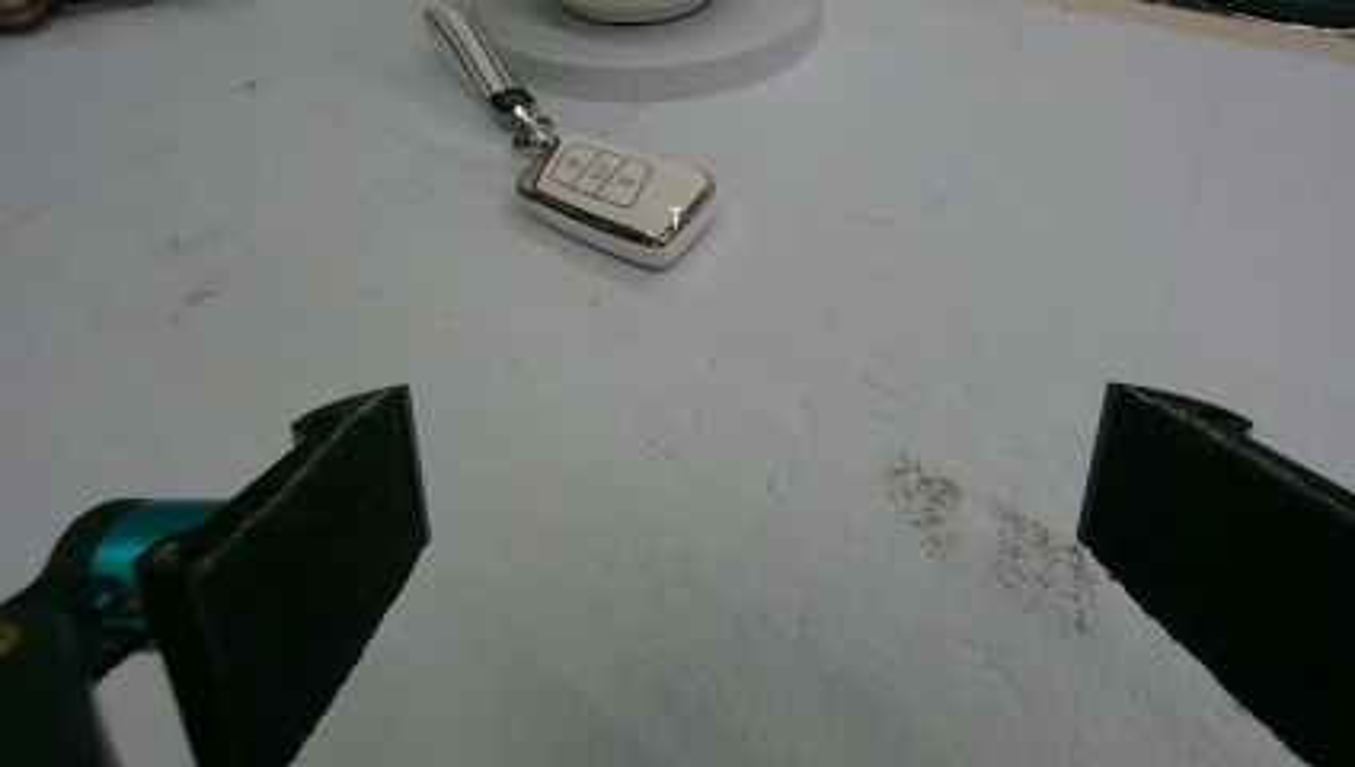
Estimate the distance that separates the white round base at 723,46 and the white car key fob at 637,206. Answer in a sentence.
The 3D distance between the white round base at 723,46 and the white car key fob at 637,206 comes to 11.5cm.
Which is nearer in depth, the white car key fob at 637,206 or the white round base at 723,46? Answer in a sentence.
In this photo, of the white car key fob at 637,206 and the white round base at 723,46, the one closer to the camera is the white car key fob.
